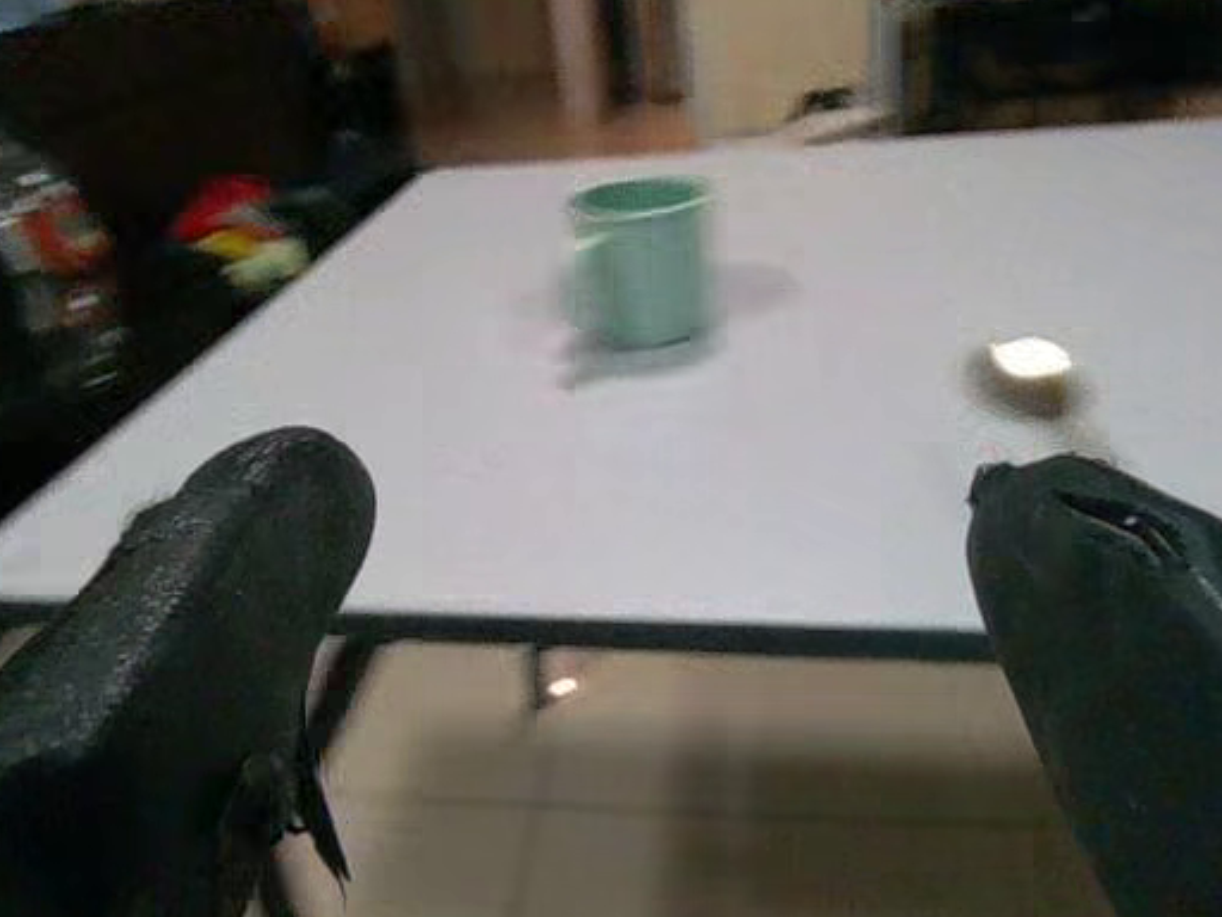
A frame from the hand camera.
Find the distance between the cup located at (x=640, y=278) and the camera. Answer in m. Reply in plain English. Seen from the camera, the cup located at (x=640, y=278) lies at a depth of 0.486 m.
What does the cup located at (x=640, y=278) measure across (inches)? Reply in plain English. A gripper closing on the cup located at (x=640, y=278) needs an opening of about 2.7 in.
